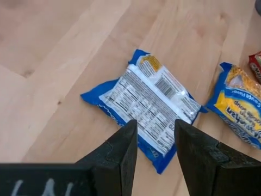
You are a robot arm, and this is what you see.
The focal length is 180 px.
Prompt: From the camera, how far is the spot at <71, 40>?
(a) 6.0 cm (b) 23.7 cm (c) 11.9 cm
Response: (b) 23.7 cm

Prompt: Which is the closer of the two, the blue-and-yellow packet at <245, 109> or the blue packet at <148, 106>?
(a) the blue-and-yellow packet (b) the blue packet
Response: (b) the blue packet

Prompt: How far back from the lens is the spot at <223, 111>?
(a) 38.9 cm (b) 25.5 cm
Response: (b) 25.5 cm

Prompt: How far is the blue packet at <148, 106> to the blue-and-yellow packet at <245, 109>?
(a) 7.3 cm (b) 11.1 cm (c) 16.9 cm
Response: (c) 16.9 cm

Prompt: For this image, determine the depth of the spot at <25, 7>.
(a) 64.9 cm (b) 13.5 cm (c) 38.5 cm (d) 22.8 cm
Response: (d) 22.8 cm

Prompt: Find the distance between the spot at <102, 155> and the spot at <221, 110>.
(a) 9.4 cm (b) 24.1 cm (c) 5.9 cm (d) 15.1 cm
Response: (b) 24.1 cm

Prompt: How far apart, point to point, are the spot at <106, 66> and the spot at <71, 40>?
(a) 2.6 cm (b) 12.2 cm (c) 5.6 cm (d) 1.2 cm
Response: (c) 5.6 cm

